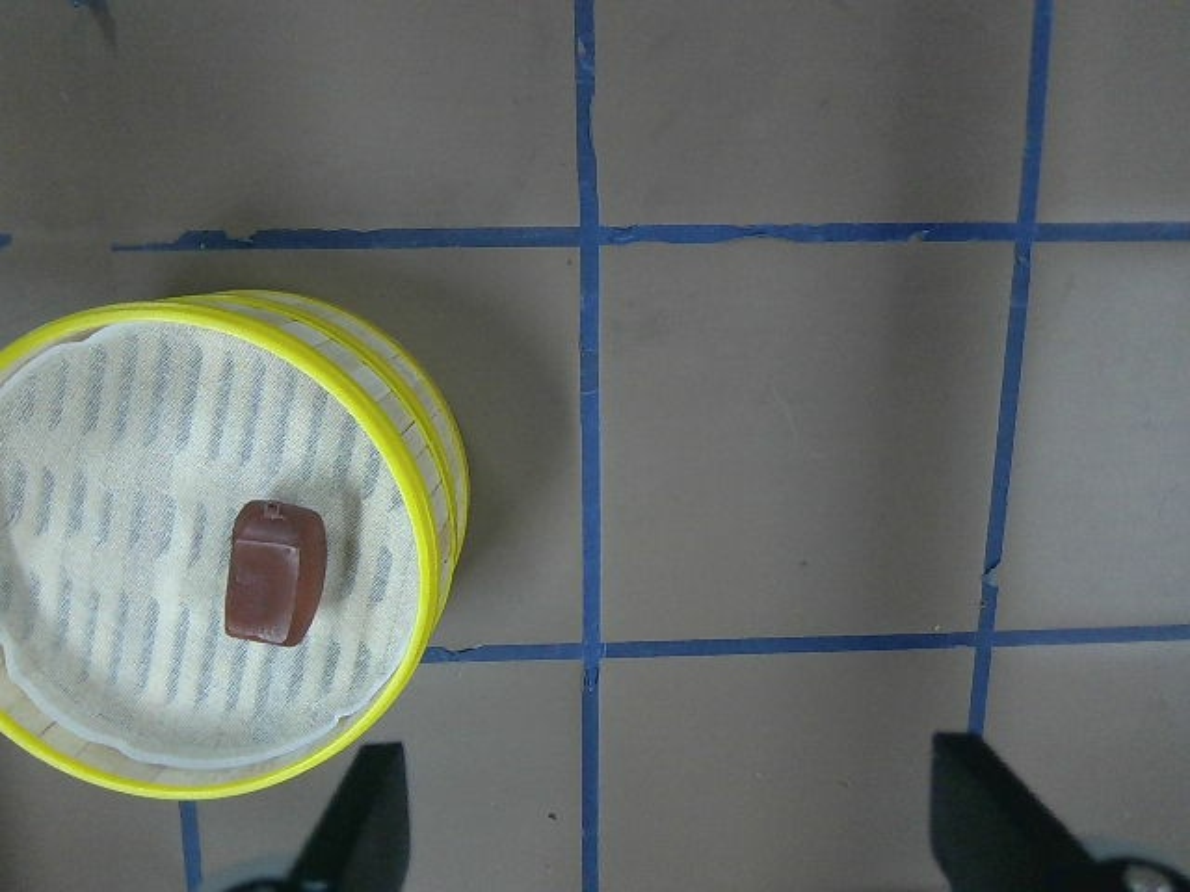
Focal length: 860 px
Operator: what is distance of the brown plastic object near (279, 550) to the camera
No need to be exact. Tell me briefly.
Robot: Estimated at 15 in.
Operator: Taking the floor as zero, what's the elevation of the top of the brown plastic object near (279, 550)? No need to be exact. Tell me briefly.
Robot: It reaches 4 in.
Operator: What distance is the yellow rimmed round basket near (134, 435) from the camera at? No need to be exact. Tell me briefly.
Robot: The yellow rimmed round basket near (134, 435) sits about 15 in away.
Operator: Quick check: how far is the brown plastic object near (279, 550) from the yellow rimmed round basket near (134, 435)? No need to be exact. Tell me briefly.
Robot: Somewhere around 3 in.
